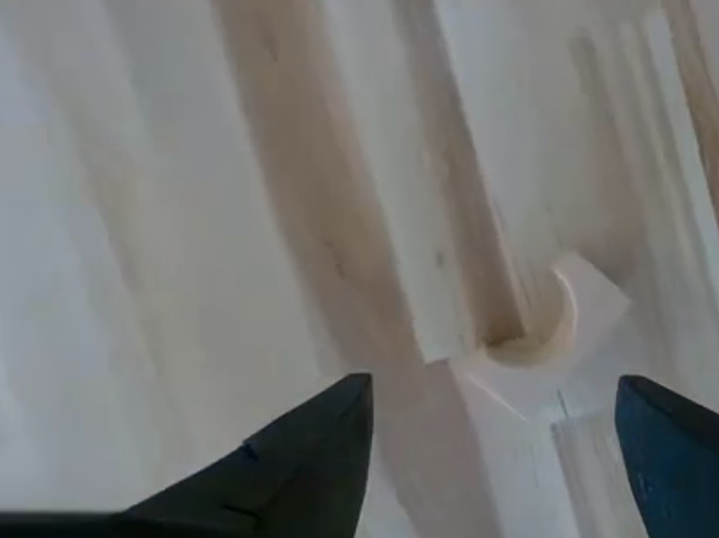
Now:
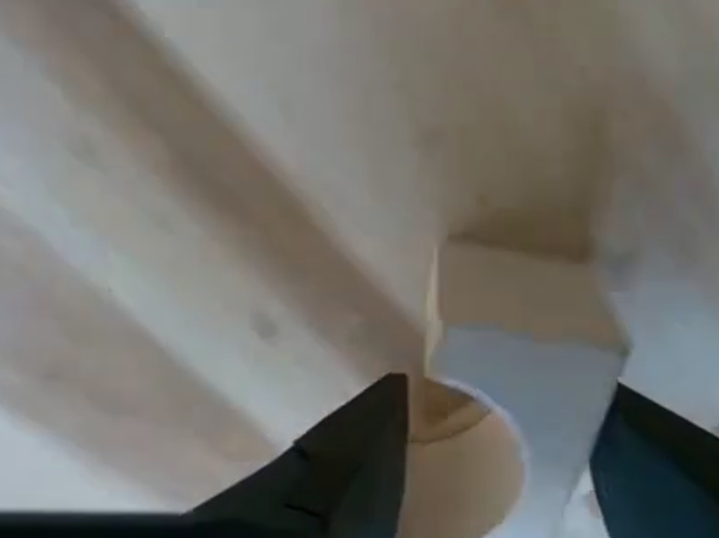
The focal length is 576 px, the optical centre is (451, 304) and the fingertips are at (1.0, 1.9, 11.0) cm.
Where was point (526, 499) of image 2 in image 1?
[572, 345]
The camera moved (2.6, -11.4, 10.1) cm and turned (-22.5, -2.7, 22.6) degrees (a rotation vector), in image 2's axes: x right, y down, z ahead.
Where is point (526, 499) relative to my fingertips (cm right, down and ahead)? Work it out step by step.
Same point in image 1: (572, 345)
Lens distortion: small
Corrected for the turn = (572, 345) rotated by (22.5, 2.7, -22.6) degrees = (570, 56)
Shift in y = 56 - 499 = -443 px
Pixels from centre = 56 - 304 = -248 px
Depth = (focal length · move down - pixels from centre · move ahead) / shift = (576 · (-11.4) - (-248) · 10.1) / (-443) = (-6566.4 - (-2504.8)) / (-443) = -4061.6 / (-443) = 9.2 cm
Right of the camera = (x - centre x) · depth / focal length = (526 - 451) · 9.2 / 576 = 1.2 cm
Down from the camera = (y - centre y) · depth / focal length = (499 - 304) · 9.2 / 576 = 3.1 cm
From the fingertips = (right, down, depth) - fingertips = (1.2, 3.1, 9.2) - (1.0, 1.9, 11.0) = (0.2, 1.2, -1.8) cm
Between the fingers? yes
